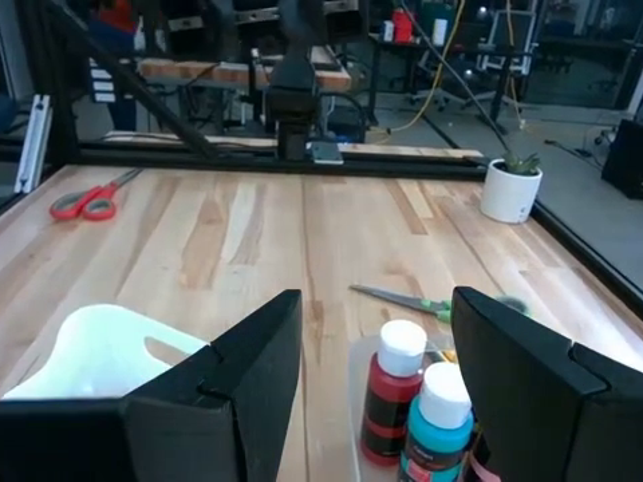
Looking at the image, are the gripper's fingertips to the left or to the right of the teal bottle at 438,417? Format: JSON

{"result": "left"}

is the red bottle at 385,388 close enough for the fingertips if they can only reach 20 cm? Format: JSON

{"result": true}

